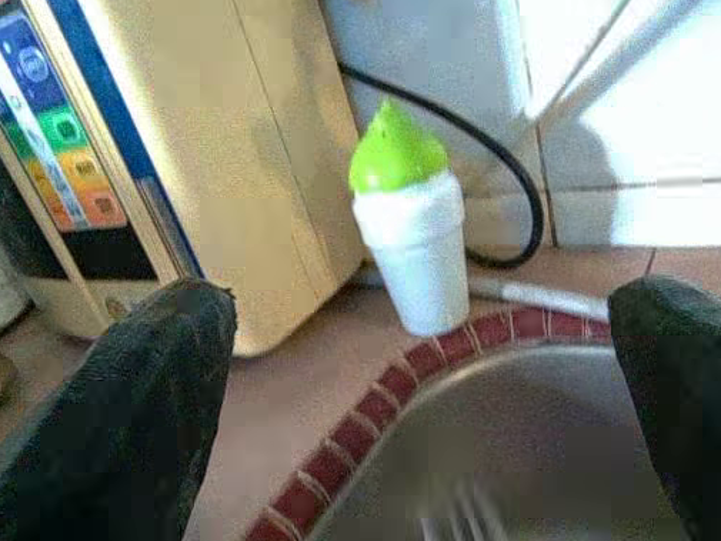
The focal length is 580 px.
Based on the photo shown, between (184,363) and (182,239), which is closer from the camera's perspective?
(184,363)

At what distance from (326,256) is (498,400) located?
0.118m

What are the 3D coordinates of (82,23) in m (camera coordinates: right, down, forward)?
(-0.110, -0.098, 0.228)

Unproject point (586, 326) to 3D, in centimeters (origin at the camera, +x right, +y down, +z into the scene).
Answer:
(10.5, 2.6, 26.4)

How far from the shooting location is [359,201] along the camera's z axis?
0.272 m

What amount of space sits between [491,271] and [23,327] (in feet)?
1.267

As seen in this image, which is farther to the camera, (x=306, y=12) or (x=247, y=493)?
(x=306, y=12)

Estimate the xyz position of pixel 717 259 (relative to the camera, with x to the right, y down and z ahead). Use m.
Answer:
(0.179, -0.006, 0.279)

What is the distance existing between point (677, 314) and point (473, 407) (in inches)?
8.17

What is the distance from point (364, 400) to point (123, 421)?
8.17 inches

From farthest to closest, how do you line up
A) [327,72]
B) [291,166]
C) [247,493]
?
[327,72] > [291,166] > [247,493]

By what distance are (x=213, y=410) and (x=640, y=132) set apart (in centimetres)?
27.5

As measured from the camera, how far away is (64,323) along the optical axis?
1.239 feet

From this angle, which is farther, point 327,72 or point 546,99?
point 327,72

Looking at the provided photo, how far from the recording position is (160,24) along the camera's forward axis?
0.775 feet

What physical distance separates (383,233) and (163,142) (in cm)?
10.4

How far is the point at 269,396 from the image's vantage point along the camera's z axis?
0.288 meters

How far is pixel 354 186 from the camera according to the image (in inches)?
10.73

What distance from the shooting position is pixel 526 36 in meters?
0.295

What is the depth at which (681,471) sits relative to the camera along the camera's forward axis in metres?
0.078

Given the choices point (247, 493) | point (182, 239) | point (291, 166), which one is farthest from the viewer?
point (291, 166)

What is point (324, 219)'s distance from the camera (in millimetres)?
316

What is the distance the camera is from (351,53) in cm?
35.1
